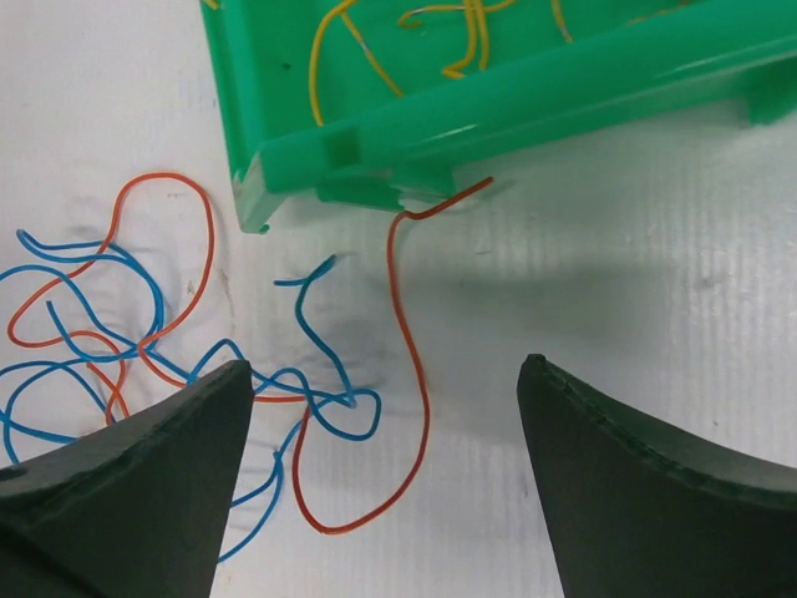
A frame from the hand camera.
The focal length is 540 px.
The separation between the fingertips and the green tray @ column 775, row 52 measures 107 mm.
